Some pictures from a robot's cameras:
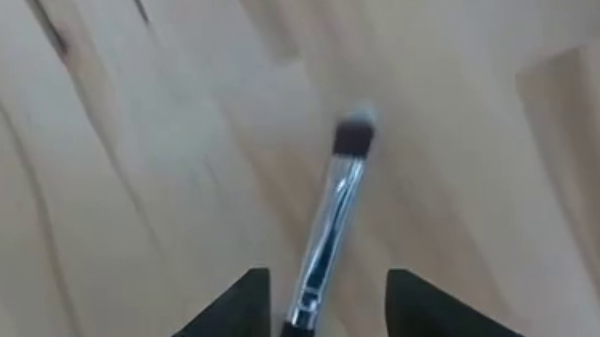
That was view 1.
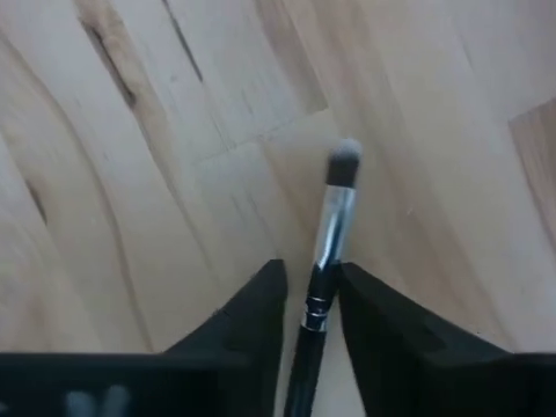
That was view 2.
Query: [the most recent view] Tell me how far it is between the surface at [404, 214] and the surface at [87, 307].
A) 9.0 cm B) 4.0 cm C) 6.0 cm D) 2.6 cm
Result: A
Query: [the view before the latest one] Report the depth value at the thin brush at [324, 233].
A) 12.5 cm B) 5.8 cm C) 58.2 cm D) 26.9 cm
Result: A
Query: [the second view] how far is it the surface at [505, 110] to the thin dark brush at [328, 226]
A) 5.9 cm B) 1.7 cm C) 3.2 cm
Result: A
